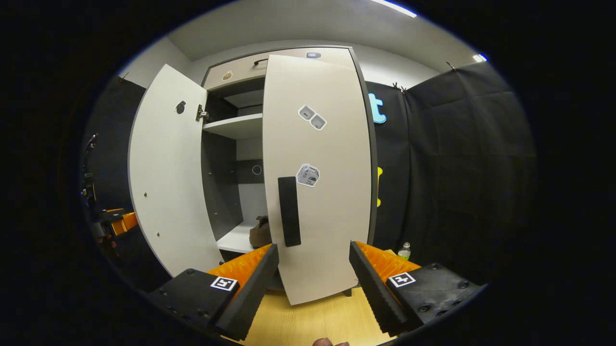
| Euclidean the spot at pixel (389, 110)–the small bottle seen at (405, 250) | 1160 millimetres |
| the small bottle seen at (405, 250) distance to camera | 527 millimetres |
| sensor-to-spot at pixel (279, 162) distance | 299 millimetres |
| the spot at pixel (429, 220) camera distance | 834 millimetres |
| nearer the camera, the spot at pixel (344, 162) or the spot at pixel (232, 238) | the spot at pixel (344, 162) |
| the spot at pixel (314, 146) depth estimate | 322 millimetres |
